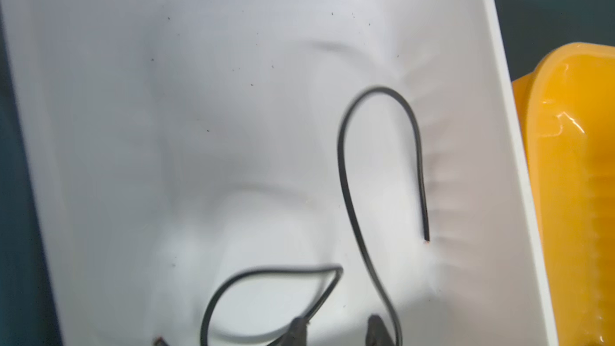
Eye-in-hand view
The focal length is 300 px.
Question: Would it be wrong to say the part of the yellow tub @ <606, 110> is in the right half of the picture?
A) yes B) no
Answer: B

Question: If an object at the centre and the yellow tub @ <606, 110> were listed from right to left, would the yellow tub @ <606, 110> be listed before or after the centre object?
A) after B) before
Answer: B

